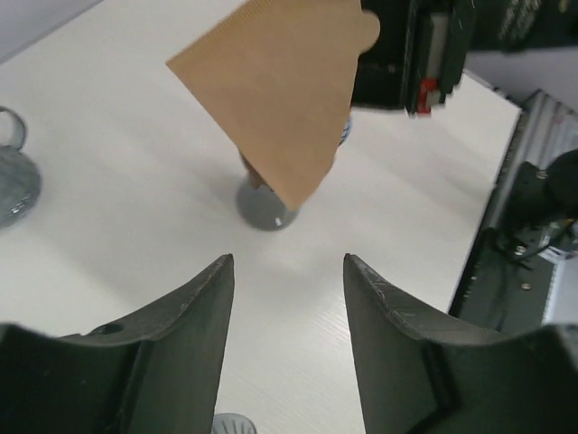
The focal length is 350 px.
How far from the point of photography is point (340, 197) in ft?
1.693

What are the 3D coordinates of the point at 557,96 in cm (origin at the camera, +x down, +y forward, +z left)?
(-25.0, 70.8, -53.8)

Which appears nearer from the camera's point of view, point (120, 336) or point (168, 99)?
point (120, 336)

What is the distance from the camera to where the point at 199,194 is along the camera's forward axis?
18.45 inches

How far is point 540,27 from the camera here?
0.556 feet

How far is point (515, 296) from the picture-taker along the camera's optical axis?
511 millimetres

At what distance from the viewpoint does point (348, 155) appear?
549mm

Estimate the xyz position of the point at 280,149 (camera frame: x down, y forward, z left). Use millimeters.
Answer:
(-41, 207, 7)

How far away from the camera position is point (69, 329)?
14.83 inches

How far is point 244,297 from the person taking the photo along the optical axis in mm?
430

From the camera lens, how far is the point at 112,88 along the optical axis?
50.2 centimetres

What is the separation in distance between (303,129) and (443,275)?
1.284ft

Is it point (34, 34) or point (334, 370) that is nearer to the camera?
point (334, 370)

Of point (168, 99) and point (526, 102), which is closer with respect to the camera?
point (168, 99)

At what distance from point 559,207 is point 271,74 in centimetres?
51.2

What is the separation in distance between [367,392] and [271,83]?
15.8 cm

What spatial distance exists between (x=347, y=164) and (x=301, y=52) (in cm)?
36.2
